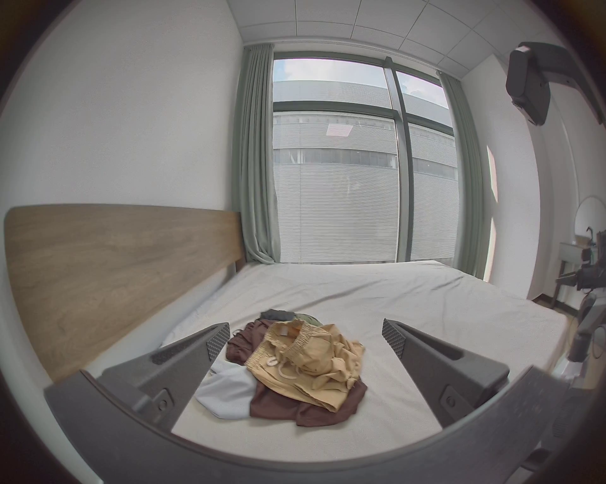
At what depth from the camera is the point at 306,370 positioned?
0.35 metres

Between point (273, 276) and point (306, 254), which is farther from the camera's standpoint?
point (306, 254)

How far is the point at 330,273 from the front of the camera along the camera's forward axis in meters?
1.23

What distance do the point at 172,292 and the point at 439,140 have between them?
2749 mm

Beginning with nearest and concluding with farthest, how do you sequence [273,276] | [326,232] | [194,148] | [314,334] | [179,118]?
[314,334]
[179,118]
[194,148]
[273,276]
[326,232]

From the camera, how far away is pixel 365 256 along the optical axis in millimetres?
1644

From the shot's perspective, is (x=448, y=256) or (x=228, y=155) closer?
(x=228, y=155)

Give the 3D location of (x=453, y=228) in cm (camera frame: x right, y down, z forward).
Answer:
(176.4, -16.2, 149.7)

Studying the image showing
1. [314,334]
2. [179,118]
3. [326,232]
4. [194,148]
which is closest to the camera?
[314,334]

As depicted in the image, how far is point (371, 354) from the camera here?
1.462ft

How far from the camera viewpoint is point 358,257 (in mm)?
1644

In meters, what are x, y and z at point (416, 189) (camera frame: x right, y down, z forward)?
(1.179, -0.549, 1.456)

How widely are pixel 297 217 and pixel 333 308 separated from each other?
1029 millimetres

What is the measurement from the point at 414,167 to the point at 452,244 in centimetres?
100.9

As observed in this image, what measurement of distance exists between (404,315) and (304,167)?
57.33 inches

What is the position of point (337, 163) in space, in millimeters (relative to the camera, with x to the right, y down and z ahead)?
(347, -785, 1525)

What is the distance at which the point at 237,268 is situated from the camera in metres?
1.44

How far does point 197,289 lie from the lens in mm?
793

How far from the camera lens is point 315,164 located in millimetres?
1521

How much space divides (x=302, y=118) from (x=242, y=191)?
1.00 metres

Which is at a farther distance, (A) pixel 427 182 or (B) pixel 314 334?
(A) pixel 427 182

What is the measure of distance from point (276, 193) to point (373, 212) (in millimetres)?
998

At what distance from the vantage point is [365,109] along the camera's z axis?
140.5 cm
